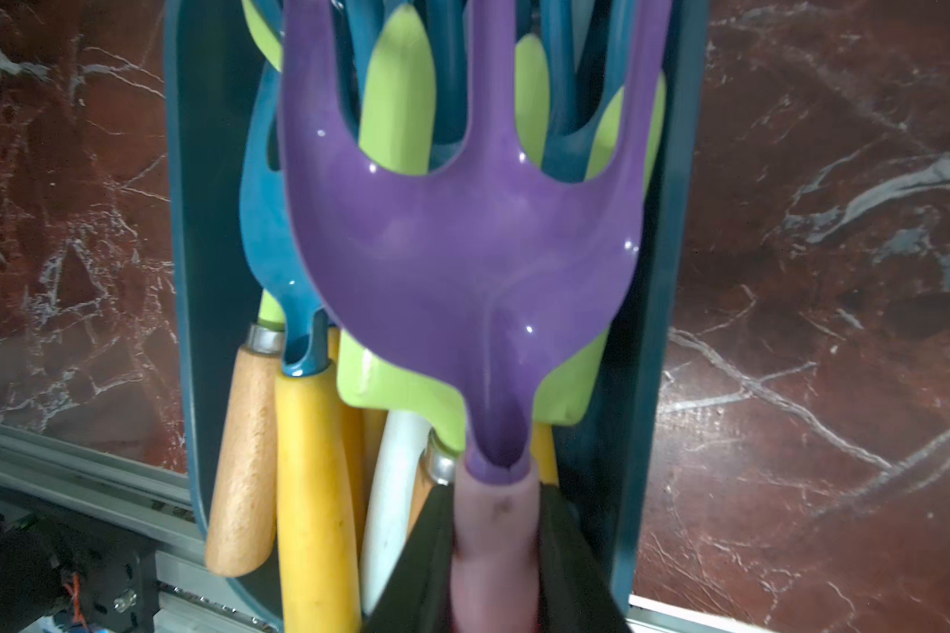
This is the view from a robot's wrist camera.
The gap between the jaw tips and the wooden handle at (243,505) is about 105 millimeters.
Distance from the fingertips to the dark teal storage box at (212,57): 165 millimeters.
